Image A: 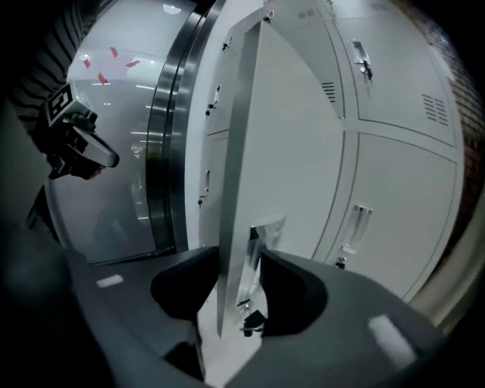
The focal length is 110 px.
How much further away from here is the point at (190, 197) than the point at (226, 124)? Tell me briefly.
Roughly 6.6 in.
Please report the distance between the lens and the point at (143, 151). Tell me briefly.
About 20.1 in.
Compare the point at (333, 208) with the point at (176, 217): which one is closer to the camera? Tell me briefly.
Closer: the point at (333, 208)
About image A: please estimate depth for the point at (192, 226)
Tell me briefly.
About 25.2 in.
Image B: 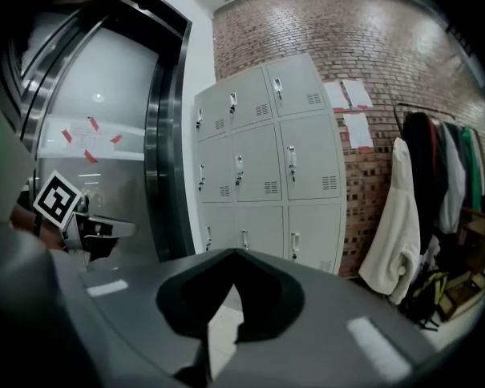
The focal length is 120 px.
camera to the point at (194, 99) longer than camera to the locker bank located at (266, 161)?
yes
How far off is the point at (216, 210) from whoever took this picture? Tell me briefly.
Approximately 31.0 in.
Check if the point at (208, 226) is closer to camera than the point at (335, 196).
no
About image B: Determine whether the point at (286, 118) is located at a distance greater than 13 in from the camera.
yes
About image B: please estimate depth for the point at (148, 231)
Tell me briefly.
Estimated at 26.8 in.
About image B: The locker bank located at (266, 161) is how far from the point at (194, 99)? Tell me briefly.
Roughly 31.2 in in a straight line.
